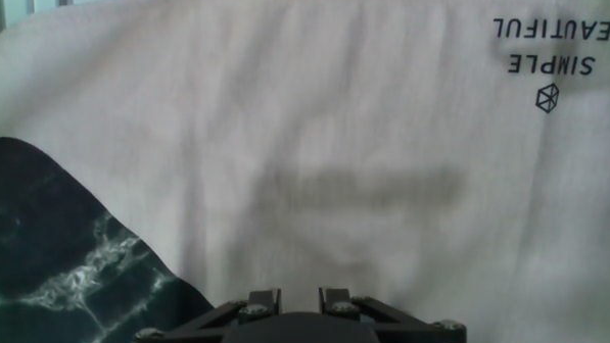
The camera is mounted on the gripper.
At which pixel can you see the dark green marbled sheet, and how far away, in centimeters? (48, 256), 31 cm
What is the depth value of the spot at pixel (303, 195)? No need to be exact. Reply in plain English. Roughly 30 cm from the viewpoint.
